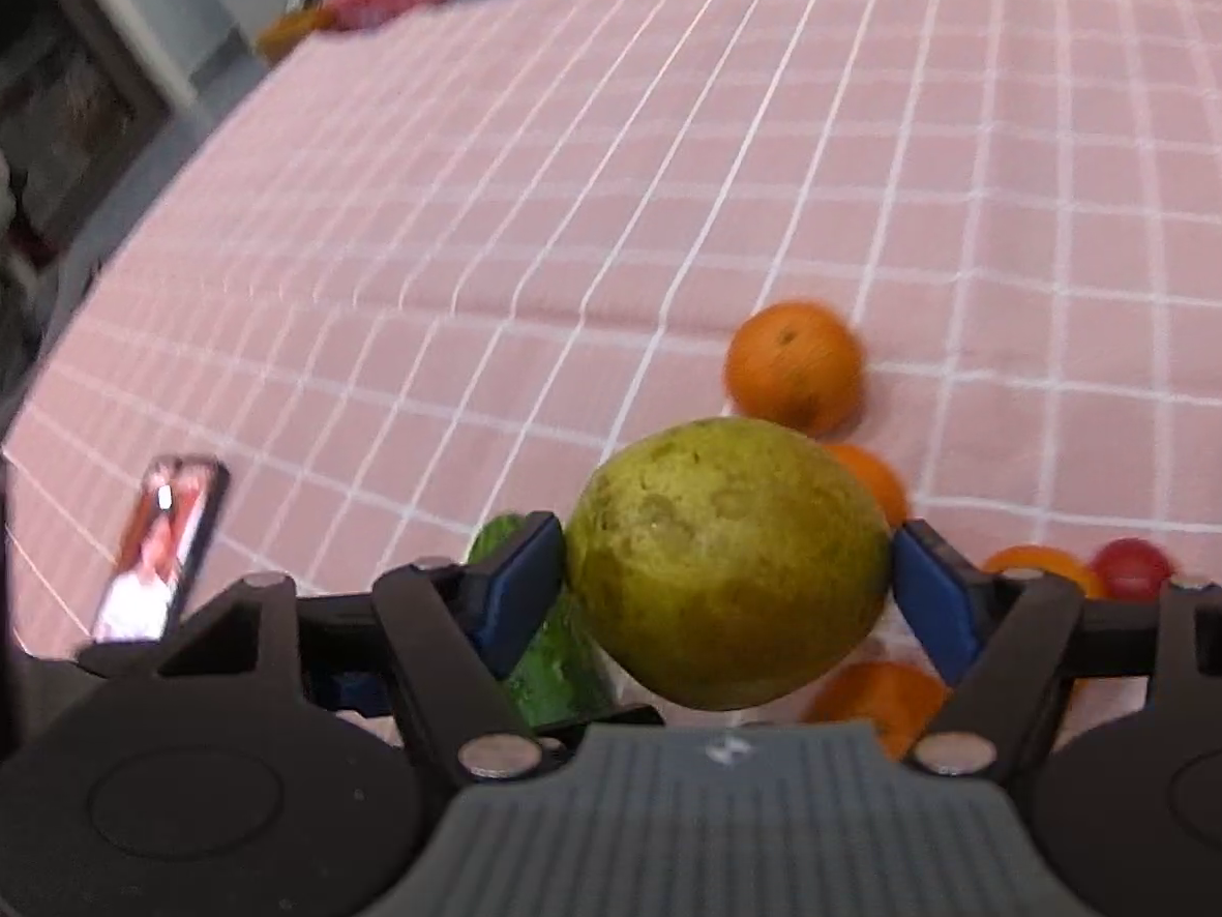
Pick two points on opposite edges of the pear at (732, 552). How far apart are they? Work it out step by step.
Physical size: about 4.9 cm
Edge pixels: (620, 665), (831, 454)
Apparent size = sqrt((831 - 620)^2 + (665 - 454)^2) = 298 px
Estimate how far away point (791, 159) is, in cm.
35.3
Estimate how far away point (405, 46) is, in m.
0.60
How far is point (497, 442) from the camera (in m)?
0.30
